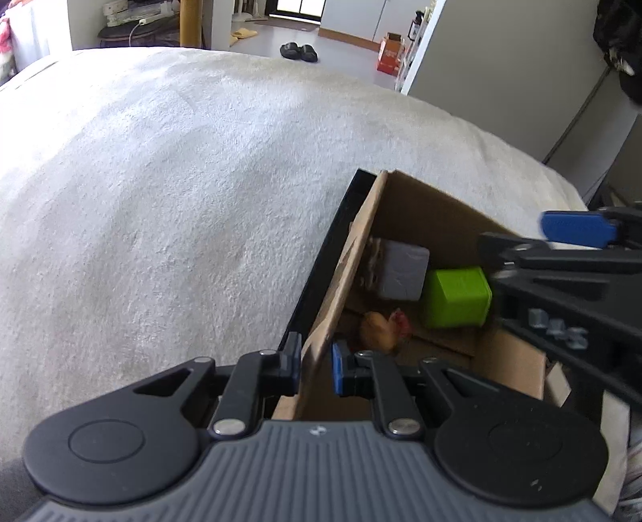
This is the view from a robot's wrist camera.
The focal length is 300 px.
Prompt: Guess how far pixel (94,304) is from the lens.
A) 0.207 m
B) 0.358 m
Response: A

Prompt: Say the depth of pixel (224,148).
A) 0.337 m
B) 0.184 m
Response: A

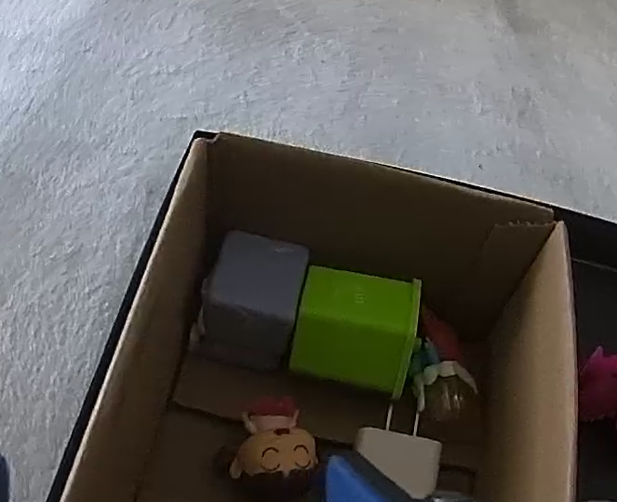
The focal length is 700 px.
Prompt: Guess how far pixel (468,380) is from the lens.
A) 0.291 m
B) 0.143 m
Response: A

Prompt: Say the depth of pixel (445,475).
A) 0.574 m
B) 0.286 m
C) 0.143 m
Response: B

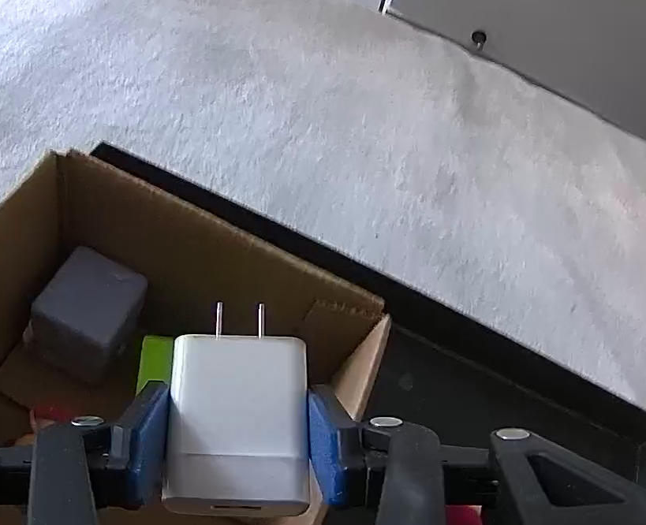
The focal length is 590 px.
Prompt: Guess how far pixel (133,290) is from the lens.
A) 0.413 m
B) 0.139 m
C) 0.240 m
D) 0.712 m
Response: C

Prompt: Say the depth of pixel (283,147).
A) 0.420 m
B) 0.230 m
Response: A

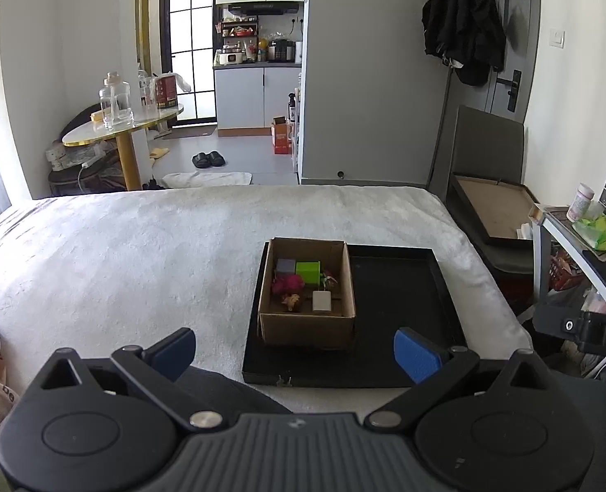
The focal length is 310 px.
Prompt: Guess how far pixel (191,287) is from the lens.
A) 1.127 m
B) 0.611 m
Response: B

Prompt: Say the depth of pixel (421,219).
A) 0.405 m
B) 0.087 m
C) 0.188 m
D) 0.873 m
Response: D

